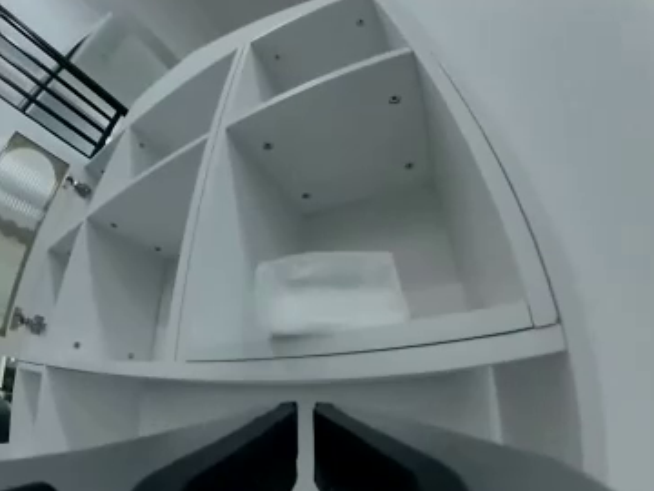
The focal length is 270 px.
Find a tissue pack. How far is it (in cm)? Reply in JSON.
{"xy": [329, 297], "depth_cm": 19.3}
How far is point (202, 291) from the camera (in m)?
0.273
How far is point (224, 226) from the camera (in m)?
0.324
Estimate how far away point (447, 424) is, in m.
0.332
